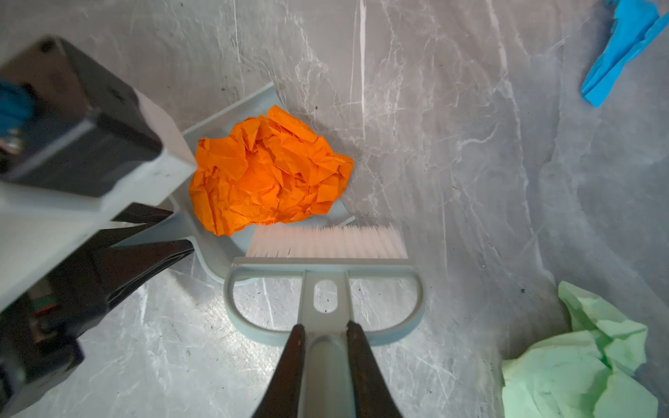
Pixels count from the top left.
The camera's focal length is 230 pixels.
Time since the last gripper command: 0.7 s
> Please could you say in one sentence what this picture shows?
The picture shows a gripper holding a small brush beside a dustpan containing crumpled orange paper, on a grey marbled surface with other scraps nearby.
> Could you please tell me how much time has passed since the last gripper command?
It has been 0.7 s since the last gripper command.
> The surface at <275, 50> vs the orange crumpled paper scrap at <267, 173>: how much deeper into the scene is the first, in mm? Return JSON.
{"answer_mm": 37}
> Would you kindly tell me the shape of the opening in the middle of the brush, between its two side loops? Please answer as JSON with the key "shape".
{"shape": "oval"}
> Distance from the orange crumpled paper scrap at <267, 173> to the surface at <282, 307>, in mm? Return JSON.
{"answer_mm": 101}
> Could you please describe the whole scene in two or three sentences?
A light grey-green brush with pale bristles is held by a dark gripper at the bottom of the view, next to a matching dustpan with crumpled orange paper in it. Another robotic gripper, black and white, reaches in from the left. The surface is grey with pale marble-like veins, and a pale green crumpled piece and a blue scrap lie on the right.
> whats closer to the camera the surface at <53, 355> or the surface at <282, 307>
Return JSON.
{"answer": "surface at <53, 355>"}
